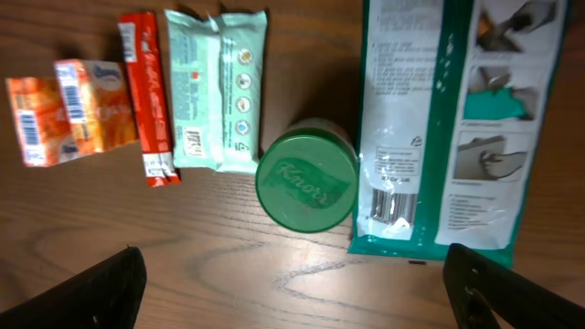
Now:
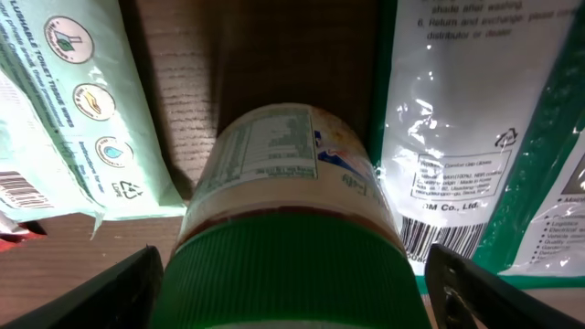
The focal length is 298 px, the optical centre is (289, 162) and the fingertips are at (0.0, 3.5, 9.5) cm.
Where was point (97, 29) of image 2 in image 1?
[254, 78]
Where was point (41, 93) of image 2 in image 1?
[224, 99]
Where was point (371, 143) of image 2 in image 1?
[356, 142]
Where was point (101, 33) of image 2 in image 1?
[255, 80]
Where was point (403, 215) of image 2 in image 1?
[373, 187]
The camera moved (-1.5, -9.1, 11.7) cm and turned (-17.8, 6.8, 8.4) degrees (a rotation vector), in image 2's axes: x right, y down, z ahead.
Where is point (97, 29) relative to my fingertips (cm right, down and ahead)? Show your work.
Match in image 1: (254, 78)
Lens distortion: small
With the camera's turn undone = (254, 78) rotated by (17.8, -6.8, -8.4) degrees = (187, -29)
Parallax in x = 187 - 97 = 90 px
Pixels from centre = 187 - 289 = -102 px
Depth = (focal length · move right - pixels from centre · move ahead) / parallax = (298 · (-1.5) - (-102) · 11.7) / 90 = (-447 - (-1193.4)) / 90 = 746.4 / 90 = 8.3 cm
Right of the camera = (x - centre x) · depth / focal length = (97 - 289) · 8.3 / 298 = -5.3 cm
Down from the camera = (y - centre y) · depth / focal length = (29 - 162) · 8.3 / 298 = -3.7 cm
From the fingertips = (right, down, depth) - fingertips = (-5.3, -3.7, 8.3) - (0.0, 3.5, 9.5) = (-5.3, -7.2, -1.2) cm
Would the fingertips close on that exact spot? no
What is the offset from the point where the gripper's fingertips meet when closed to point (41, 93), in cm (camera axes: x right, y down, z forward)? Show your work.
Match in image 1: (224, 99)
Lens distortion: small
With the camera's turn undone = (224, 99) rotated by (17.8, -6.8, -8.4) degrees = (157, 3)
Parallax in x = 157 - 41 = 116 px
Pixels from centre = 157 - 289 = -132 px
Depth = (focal length · move right - pixels from centre · move ahead) / parallax = (298 · (-1.5) - (-132) · 11.7) / 116 = (-447 - (-1544.4)) / 116 = 1097.4 / 116 = 9.5 cm
Right of the camera = (x - centre x) · depth / focal length = (41 - 289) · 9.5 / 298 = -7.9 cm
Down from the camera = (y - centre y) · depth / focal length = (93 - 162) · 9.5 / 298 = -2.2 cm
From the fingertips = (right, down, depth) - fingertips = (-7.9, -2.2, 9.5) - (0.0, 3.5, 9.5) = (-7.9, -5.7, 0.0) cm
Would the fingertips close on that exact spot? no
